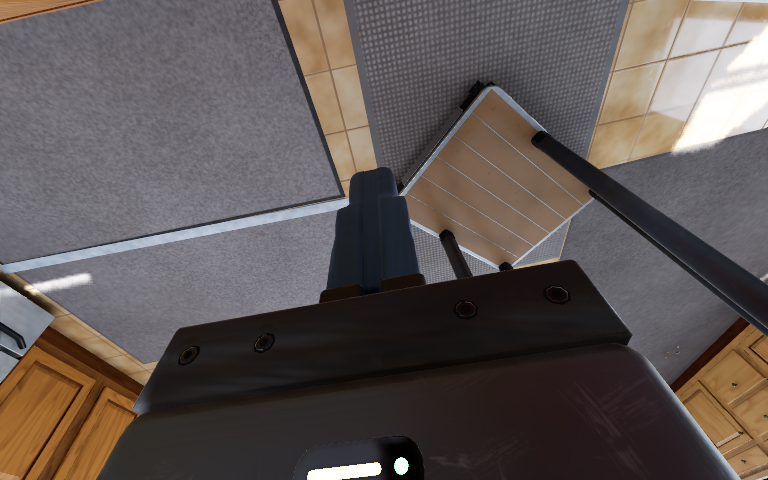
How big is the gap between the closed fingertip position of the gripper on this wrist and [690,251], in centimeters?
77.6

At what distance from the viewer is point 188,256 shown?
1410 millimetres

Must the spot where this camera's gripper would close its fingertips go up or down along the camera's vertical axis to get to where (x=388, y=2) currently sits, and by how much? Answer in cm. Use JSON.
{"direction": "up", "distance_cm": 68.8}

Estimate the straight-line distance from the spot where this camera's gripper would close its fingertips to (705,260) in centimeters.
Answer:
76.8

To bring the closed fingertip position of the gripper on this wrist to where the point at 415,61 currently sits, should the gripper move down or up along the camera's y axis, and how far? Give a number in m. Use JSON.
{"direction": "up", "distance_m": 0.575}

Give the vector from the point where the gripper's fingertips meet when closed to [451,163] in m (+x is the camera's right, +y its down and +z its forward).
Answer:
(0.253, -0.260, 0.968)

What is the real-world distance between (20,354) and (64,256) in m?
0.469

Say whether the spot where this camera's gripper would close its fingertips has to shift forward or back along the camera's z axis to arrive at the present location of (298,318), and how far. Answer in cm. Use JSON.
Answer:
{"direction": "back", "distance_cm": 8.3}

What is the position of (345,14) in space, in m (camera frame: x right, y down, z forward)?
(-0.116, -0.681, 0.916)

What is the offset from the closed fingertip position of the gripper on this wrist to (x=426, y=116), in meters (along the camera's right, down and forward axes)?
(0.163, -0.441, 0.986)

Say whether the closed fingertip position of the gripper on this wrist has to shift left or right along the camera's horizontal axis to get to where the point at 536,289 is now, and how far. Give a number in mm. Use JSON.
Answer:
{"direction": "right", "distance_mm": 34}

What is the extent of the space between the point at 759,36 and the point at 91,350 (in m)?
3.425

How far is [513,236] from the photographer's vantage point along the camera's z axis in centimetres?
139.9

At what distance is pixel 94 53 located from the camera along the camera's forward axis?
0.895m

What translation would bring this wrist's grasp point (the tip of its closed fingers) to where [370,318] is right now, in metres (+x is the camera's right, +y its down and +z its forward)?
(0.001, 0.039, -0.087)

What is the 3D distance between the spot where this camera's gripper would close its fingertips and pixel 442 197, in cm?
109.6

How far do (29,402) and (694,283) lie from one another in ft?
12.705

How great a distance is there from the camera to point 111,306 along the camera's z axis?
60.96 inches

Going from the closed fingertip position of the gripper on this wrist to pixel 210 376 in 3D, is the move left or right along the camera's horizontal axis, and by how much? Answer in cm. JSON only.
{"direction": "left", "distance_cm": 3.2}

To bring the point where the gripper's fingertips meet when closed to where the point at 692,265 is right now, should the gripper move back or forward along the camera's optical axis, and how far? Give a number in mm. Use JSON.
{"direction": "forward", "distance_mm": 454}
